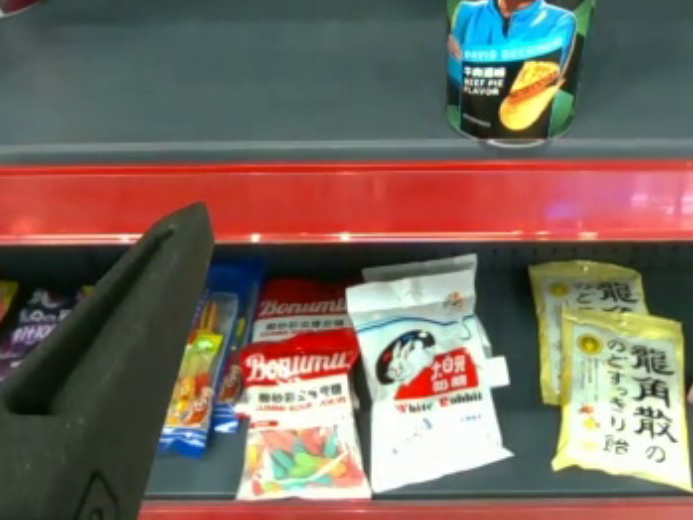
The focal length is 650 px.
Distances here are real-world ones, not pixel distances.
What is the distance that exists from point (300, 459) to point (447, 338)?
0.193 metres

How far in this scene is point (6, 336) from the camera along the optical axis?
2.643 ft

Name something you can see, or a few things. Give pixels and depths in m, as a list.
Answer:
- dark patterned can [521,10]: 0.261 m

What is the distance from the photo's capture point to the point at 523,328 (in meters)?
0.747

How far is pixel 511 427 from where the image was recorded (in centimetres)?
66.8

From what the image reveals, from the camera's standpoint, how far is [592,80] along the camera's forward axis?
0.349 m

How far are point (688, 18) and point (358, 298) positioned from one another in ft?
1.417

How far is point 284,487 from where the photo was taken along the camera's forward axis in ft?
2.125

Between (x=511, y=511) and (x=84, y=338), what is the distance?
23.97 inches

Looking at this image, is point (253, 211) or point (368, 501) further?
point (368, 501)

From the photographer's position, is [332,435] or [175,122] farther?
[332,435]

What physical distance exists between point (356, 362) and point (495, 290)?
20.1 cm

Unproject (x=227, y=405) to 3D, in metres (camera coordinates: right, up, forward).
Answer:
(-0.122, -0.154, 0.707)

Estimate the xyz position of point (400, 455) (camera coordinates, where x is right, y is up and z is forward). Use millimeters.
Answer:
(56, -194, 648)

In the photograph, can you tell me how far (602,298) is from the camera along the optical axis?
2.441ft

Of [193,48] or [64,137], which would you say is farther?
[193,48]

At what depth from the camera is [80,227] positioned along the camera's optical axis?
0.333 m

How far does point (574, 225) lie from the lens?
0.314 meters
